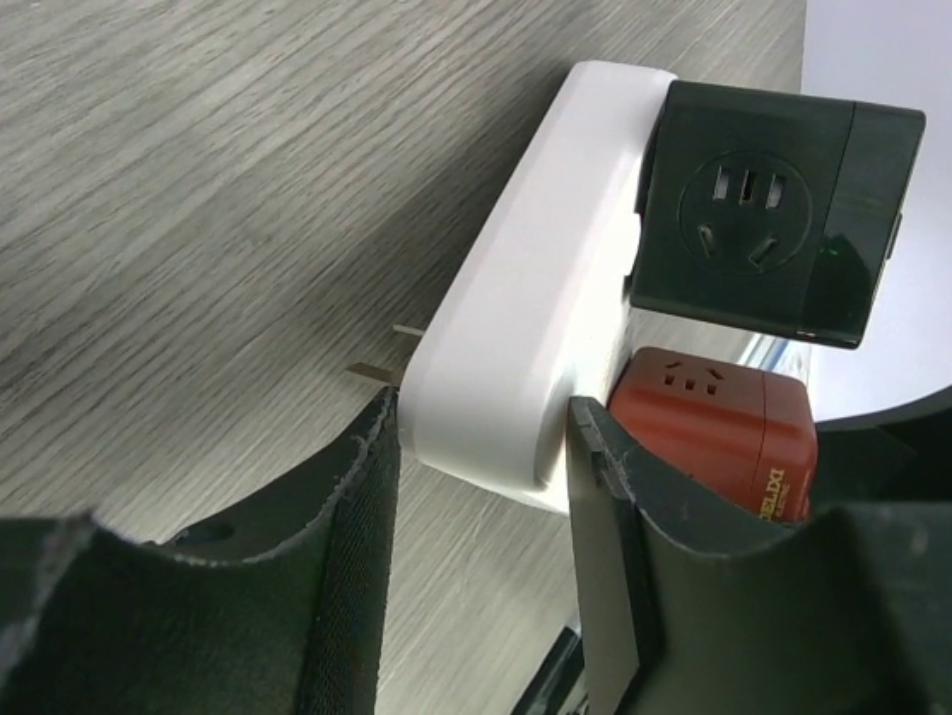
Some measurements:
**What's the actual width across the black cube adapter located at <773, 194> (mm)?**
58 mm

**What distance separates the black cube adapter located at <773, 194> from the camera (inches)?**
6.1 in

